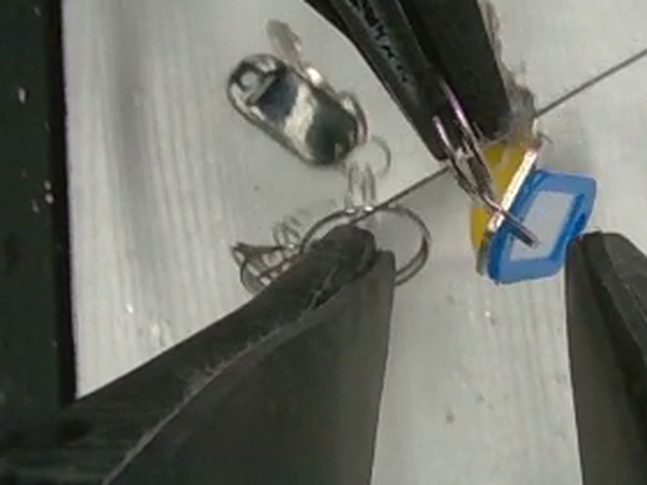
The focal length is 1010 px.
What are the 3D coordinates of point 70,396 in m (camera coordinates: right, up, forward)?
(-0.076, -0.046, 0.333)

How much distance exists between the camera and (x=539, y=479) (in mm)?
314

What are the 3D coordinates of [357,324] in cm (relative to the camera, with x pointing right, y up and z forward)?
(0.5, -1.0, 12.7)

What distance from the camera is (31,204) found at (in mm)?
342

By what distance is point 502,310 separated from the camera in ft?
1.064

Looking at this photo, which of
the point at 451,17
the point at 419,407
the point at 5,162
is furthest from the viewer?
the point at 5,162

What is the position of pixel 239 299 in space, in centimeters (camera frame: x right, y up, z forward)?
(-2.5, -1.7, 33.3)

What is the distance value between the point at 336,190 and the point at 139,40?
8.5 centimetres

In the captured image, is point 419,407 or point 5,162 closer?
point 419,407

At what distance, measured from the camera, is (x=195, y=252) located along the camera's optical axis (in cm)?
33.6

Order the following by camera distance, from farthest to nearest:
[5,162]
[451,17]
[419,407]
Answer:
[5,162] > [419,407] > [451,17]

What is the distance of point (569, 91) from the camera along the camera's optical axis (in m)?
0.335

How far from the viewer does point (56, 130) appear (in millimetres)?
347

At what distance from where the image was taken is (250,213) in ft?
1.104

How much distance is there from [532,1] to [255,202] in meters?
0.118

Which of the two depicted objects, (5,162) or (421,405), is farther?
(5,162)

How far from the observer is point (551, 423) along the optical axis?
1.040 ft

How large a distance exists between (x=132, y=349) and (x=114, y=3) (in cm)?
11.7

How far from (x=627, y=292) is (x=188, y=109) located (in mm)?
251

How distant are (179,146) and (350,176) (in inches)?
2.25

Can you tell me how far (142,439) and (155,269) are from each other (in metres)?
0.260

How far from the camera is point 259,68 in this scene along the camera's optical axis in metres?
0.343
